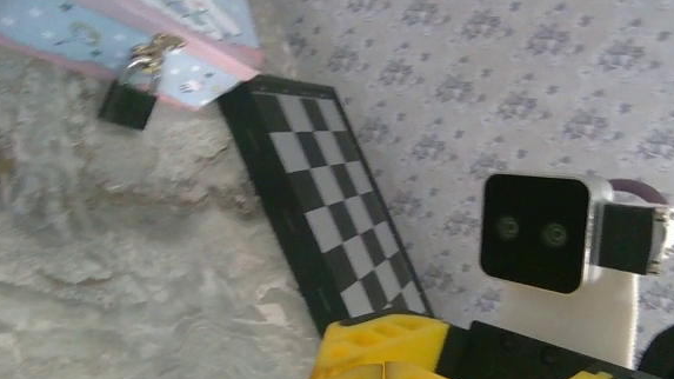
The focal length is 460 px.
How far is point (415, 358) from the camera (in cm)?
14.9
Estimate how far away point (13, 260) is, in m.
0.237
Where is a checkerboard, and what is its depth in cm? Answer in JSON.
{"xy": [327, 212], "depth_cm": 45.1}
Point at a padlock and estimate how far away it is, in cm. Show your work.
Position in the image: (128, 104)
Opposite edges: (120, 124), (149, 56)
Apparent size = √((149 - 120)² + (124 - 56)²) = 74 px
Physical size ≈ 5.1 cm
Depth = focal length × physical size / apparent size = 460 × 5.1 / 74 = 31.7 cm
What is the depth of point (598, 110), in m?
0.559
